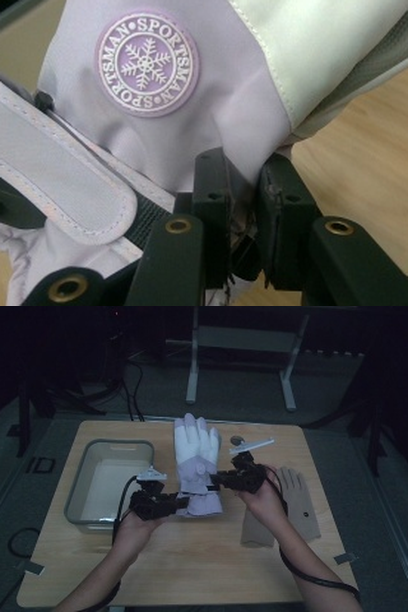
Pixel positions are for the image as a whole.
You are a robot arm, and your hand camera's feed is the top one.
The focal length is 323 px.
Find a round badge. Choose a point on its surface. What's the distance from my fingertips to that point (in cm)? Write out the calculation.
Where the fingertips would meet: pixel (233, 181), depth: about 11.2 cm
Round badge: pixel (147, 65), depth: about 8.8 cm
Forward = object depth - fingertip depth = 8.8 - 11.2 = -2.4 cm
Right of the fingertips: about -2.6 cm
Down from the fingertips: about -3.3 cm
Total distance = sqrt(forward^2 + right^2 + down^2) = sqrt((-2.4)^2 + (-2.6)^2 + (-3.3)^2) = 4.8 cm
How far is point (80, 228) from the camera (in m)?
0.094
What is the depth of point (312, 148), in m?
0.279
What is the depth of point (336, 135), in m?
0.281
